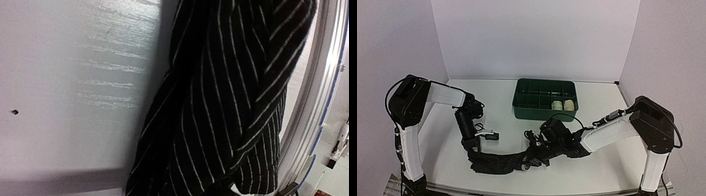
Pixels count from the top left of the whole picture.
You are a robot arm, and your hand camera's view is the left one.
With respect to the fingers, the underwear @ column 230, row 75 is located on the right.
